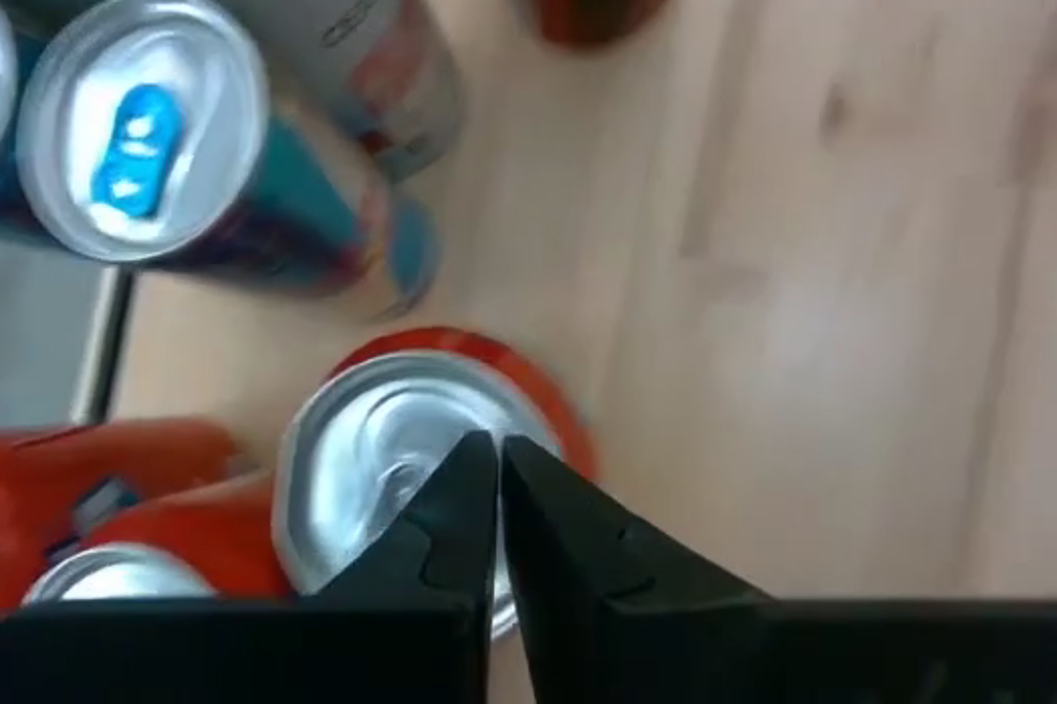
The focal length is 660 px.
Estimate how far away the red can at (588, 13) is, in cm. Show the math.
True size: about 4.4 cm
Edge pixels: (527, 13), (656, 13)
Size in pixels = 656 - 527 = 129 px
Distance = focal length * true size / size in pixels = 660 * 4.4 / 129 = 22.5 cm
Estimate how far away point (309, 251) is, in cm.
14.8
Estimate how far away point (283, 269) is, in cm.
14.7
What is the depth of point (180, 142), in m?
0.12
